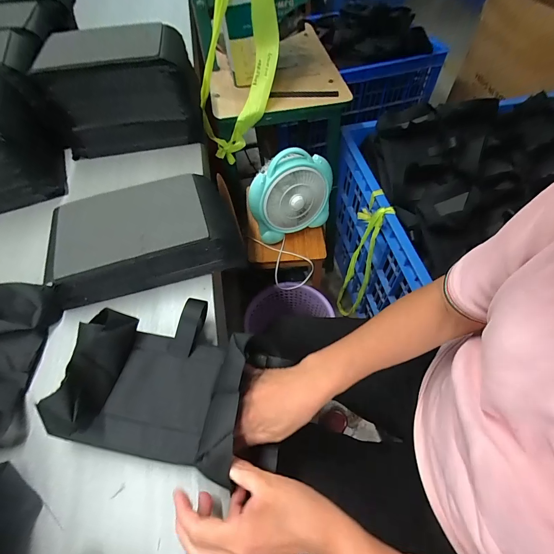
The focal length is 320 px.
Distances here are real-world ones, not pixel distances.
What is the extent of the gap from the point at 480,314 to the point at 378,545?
0.25 m

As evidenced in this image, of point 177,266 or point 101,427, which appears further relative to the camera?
point 177,266

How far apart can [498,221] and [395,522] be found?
61.3cm

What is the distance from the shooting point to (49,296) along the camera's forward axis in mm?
469

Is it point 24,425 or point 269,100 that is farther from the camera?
point 269,100

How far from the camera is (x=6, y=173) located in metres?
0.56

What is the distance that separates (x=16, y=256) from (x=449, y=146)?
0.94 metres

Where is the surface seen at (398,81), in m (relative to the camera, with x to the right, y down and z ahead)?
(0.547, -0.883, 1.431)

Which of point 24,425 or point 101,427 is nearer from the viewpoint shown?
point 101,427

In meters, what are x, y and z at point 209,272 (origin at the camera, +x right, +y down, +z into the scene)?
(-0.109, -0.007, 0.512)

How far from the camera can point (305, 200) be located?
87.8 centimetres

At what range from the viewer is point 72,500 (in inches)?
14.09

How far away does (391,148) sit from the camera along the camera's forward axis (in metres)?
0.83

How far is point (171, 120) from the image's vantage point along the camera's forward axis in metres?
0.64

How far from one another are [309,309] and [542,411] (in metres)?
0.83

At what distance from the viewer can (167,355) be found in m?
0.41

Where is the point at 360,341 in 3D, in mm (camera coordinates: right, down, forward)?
(99, 76, 374)

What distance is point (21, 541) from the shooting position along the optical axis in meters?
0.34

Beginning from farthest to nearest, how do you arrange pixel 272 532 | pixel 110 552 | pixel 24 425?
pixel 24 425 > pixel 110 552 > pixel 272 532

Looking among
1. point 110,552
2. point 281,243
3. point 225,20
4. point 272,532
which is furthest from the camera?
point 281,243

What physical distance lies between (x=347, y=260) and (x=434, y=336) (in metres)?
0.80

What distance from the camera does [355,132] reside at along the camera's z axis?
0.93 m

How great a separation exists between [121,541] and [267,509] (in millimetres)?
175
